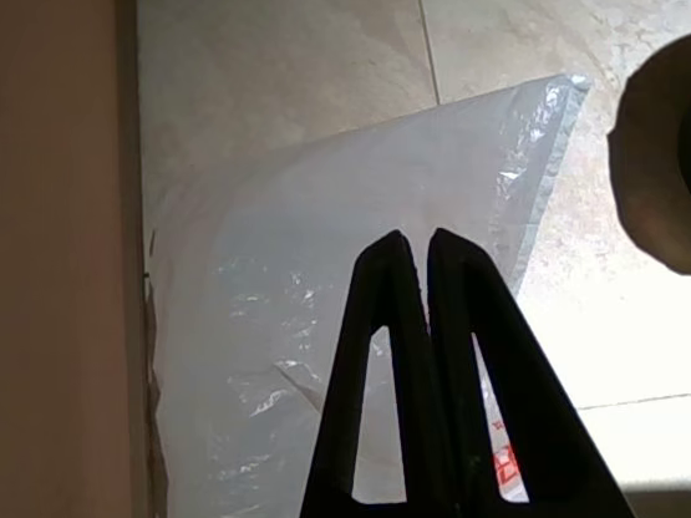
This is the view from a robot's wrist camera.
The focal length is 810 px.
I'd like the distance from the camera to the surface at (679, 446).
702 millimetres
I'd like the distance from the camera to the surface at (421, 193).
531 millimetres
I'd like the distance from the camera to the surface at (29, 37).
503 millimetres
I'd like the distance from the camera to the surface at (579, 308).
751 millimetres
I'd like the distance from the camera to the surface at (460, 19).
897 millimetres
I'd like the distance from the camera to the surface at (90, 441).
500 millimetres
